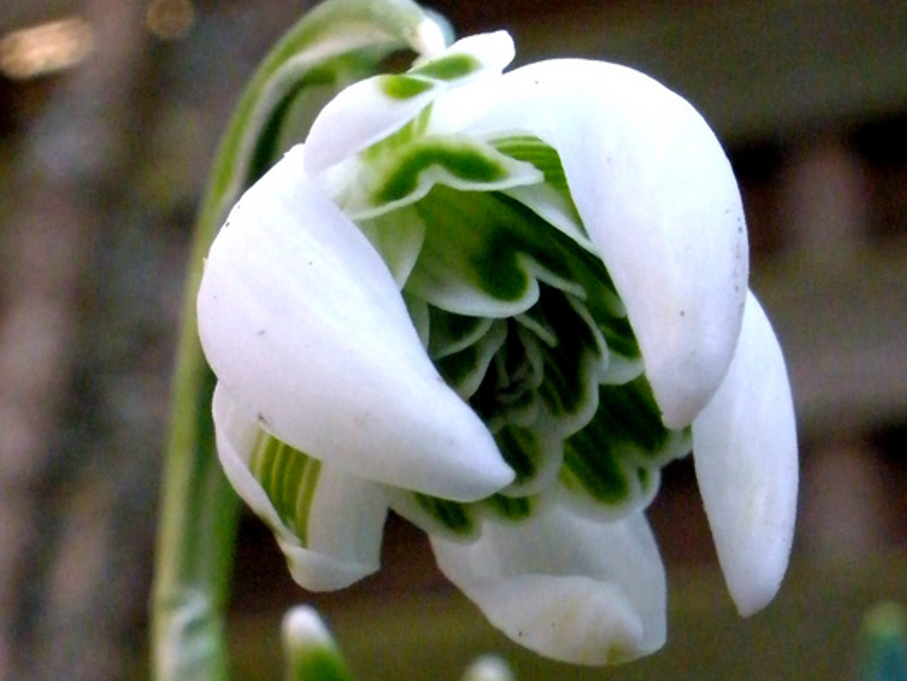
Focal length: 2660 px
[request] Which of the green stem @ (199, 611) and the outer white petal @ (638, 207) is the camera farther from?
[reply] The green stem sits farther back.
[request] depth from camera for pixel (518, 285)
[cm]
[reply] Roughly 12.2 cm from the viewpoint.
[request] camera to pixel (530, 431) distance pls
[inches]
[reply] It's about 5.0 in away.
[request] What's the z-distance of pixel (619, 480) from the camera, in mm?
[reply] Roughly 129 mm from the viewpoint.
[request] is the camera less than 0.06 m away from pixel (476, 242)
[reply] No.
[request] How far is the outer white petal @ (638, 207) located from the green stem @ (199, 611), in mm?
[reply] Approximately 40 mm.
